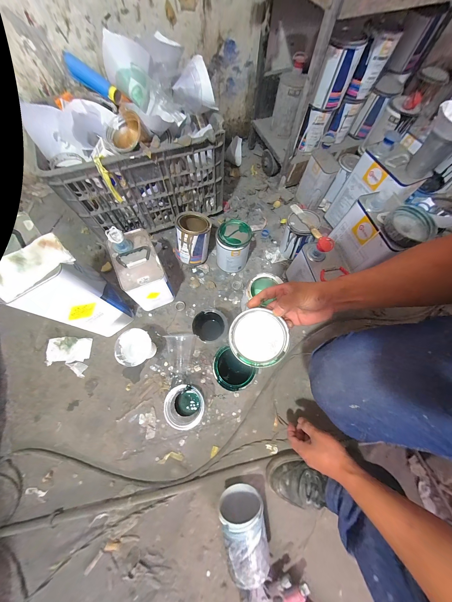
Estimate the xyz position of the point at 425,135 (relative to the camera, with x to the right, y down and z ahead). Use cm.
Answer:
(74.7, -62.0, 72.7)

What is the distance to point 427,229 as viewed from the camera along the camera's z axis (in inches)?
17.24

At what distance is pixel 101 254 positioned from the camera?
0.698 meters

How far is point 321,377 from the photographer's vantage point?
0.327m

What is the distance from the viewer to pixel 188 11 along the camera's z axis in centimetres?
54.7

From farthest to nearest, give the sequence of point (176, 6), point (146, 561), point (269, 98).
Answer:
point (269, 98), point (176, 6), point (146, 561)

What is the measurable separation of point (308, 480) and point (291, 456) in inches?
2.03

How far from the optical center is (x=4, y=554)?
1.418 feet

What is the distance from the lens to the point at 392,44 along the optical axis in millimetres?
541

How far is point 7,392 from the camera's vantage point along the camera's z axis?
56.9 centimetres

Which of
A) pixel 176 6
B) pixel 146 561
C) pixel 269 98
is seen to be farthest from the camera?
pixel 269 98

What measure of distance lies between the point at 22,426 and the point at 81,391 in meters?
0.165

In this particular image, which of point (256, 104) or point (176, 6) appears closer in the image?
point (176, 6)

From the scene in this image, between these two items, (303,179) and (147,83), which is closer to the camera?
(147,83)

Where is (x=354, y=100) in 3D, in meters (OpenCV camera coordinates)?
(0.438, -0.686, 0.662)

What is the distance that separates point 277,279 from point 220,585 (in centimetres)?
70.4

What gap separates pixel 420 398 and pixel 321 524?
440 mm

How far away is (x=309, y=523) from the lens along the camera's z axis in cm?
45.7

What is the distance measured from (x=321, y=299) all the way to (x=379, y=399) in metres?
0.165

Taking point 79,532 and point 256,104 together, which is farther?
point 256,104

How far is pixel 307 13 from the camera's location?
2.012 feet

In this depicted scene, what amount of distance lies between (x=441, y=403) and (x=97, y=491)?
2.351ft

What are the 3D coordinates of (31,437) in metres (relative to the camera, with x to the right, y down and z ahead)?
(-0.513, 0.361, 0.513)
